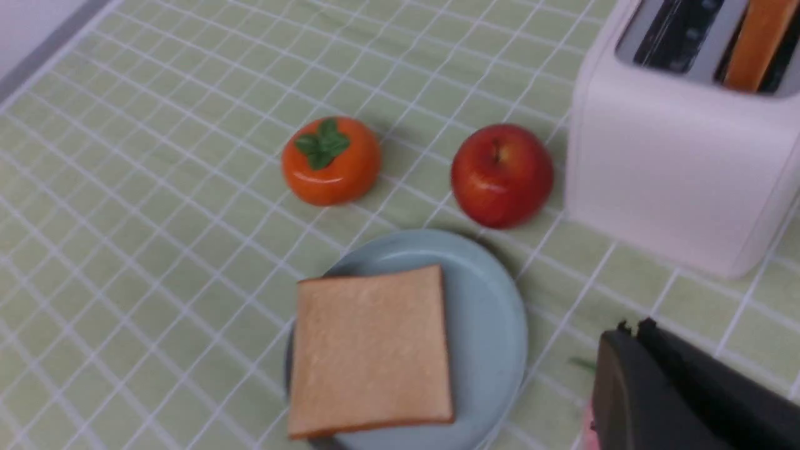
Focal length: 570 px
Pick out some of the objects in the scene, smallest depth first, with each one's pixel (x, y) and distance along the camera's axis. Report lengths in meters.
- brown toast: [765, 23], 0.258 m
- white toaster: [665, 160], 0.313 m
- bread slice: [370, 352], 0.415 m
- red apple: [502, 175], 0.418 m
- gray plate: [487, 330], 0.429 m
- orange tomato: [331, 160], 0.490 m

